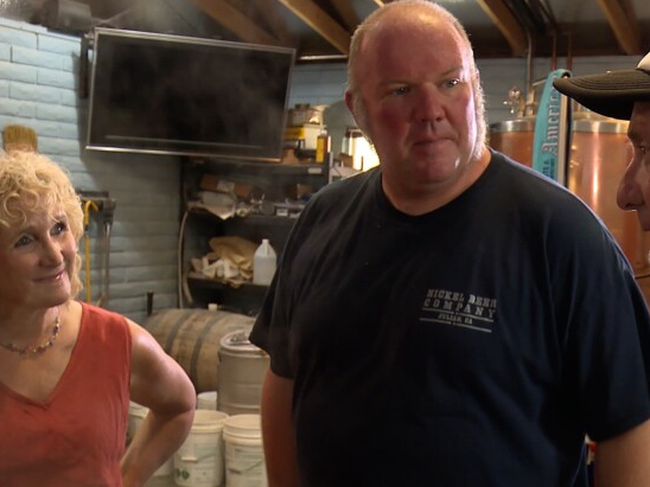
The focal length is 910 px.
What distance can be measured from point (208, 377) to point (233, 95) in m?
2.17

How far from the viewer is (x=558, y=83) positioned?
119cm

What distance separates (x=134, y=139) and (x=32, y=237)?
5005 millimetres

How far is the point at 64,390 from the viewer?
1.97 metres

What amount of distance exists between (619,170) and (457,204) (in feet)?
11.6

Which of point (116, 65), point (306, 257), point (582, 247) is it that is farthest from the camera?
point (116, 65)

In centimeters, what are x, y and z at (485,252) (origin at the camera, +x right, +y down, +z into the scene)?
(28, 2, 156)

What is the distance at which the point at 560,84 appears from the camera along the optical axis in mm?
1183

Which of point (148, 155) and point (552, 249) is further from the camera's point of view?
point (148, 155)

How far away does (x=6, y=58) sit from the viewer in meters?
6.19

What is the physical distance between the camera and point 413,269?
5.30 feet

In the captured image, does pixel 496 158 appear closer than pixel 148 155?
Yes

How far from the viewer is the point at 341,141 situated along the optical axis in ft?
25.0

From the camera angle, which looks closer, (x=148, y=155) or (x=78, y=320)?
(x=78, y=320)

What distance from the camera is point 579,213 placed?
156 centimetres

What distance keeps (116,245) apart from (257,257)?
3.52 ft

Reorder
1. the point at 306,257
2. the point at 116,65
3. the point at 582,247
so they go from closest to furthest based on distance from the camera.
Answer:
the point at 582,247
the point at 306,257
the point at 116,65

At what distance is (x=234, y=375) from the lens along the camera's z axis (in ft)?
18.2

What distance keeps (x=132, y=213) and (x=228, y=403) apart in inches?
89.7

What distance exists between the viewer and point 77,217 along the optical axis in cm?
216

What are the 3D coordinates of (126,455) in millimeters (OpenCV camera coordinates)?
(-493, 530, 2307)

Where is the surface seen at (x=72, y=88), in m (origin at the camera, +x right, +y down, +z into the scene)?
(-1.80, -1.12, 6.69)

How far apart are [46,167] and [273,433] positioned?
2.58 ft
